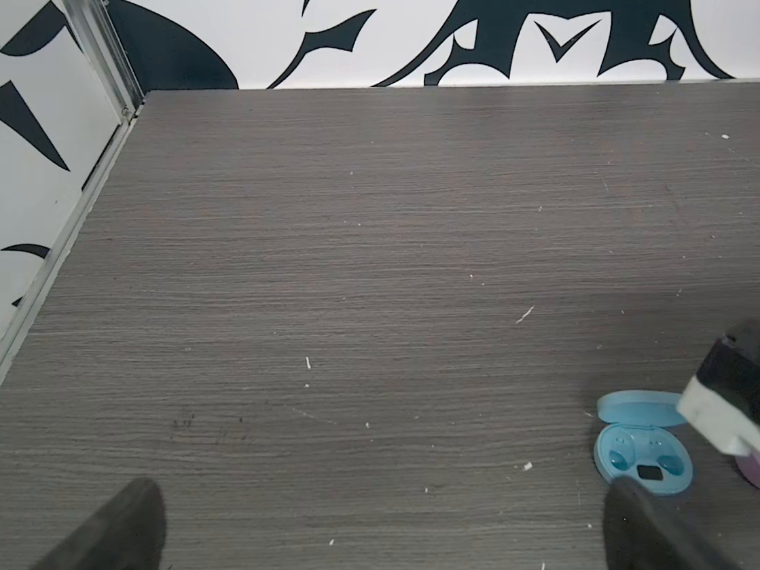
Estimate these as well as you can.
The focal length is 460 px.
How far apart sideways are the gripper tips and the blue case located at column 634, row 450, and in what direction in centimetres? Use a full sentence.
The left-right offset of the blue case located at column 634, row 450 with respect to the end effector is 17.4 cm to the right.

At what distance from the camera does the blue case located at column 634, row 450 appear in centimetres? Use a full sentence.
The camera's distance to the blue case located at column 634, row 450 comes out to 30.4 cm.

